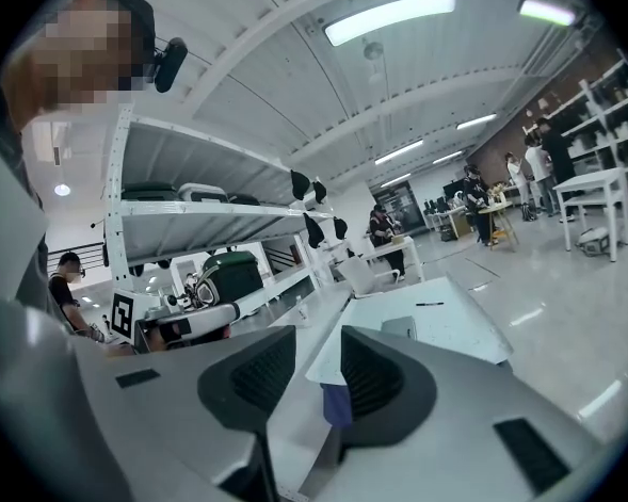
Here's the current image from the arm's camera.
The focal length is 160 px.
### I'm trying to figure out if the point at column 288, row 190 or the point at column 252, row 282 is closer to the camera. Which?
the point at column 252, row 282

### How far away from the viewer does the point at column 242, row 247 sit? In feet, please.
14.0 feet

### The point at column 301, row 183 — depth? In feet, please.
4.2 feet

